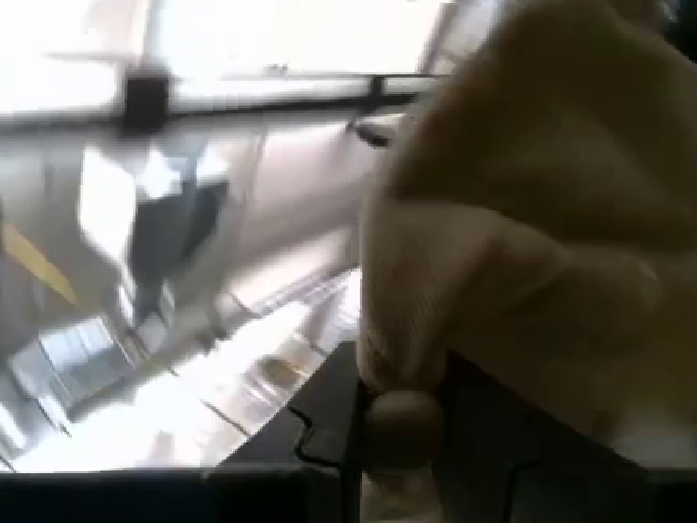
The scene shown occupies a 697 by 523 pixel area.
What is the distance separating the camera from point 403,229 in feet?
0.338

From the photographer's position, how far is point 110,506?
0.114 ft

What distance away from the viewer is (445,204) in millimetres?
111

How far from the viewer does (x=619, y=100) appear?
133 millimetres

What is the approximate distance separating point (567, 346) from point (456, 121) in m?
0.059

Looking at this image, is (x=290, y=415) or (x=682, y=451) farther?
(x=682, y=451)

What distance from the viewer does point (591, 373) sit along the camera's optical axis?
12.3 centimetres

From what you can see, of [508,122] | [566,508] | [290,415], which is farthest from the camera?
[508,122]

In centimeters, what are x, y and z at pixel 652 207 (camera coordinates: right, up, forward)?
(8.2, 1.5, 13.7)

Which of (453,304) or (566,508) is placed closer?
(566,508)

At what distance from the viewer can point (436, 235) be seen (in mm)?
103

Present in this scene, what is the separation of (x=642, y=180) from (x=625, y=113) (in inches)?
0.73

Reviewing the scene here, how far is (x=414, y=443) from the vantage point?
0.085 m

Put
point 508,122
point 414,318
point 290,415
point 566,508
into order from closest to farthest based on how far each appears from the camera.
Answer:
point 566,508, point 290,415, point 414,318, point 508,122

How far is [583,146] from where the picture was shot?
130 millimetres

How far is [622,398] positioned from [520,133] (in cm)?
7.1

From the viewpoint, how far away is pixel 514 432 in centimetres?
6.6

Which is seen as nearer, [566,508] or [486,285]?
[566,508]

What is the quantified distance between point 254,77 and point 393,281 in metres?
2.373

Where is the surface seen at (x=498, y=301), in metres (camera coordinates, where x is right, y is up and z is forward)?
(0.031, -0.008, 0.105)

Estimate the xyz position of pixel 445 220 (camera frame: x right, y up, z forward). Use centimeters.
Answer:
(2.0, 0.9, 10.6)
